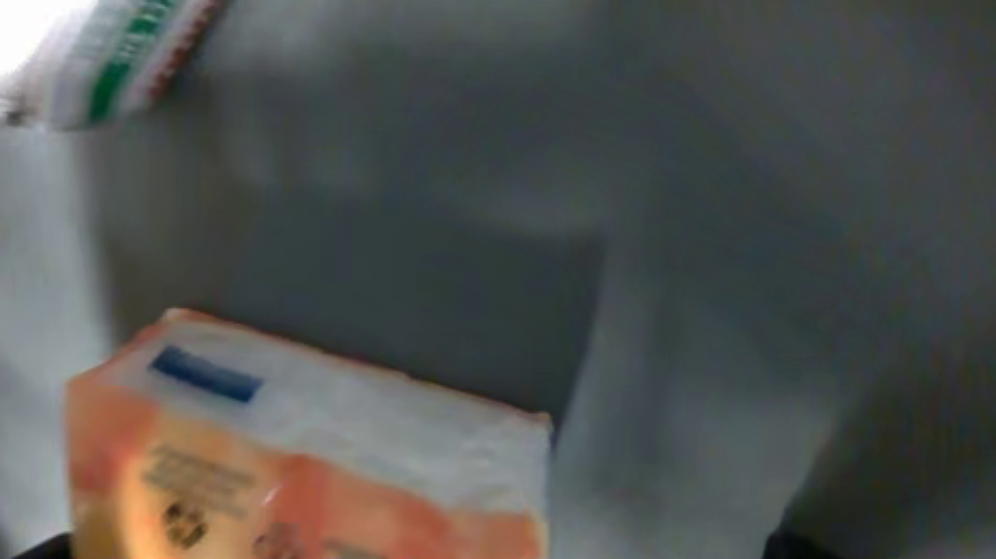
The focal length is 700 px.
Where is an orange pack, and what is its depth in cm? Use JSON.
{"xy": [313, 536], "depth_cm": 6.9}
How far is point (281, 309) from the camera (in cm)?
9.0
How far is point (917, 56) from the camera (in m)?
0.07
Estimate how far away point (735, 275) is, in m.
0.08
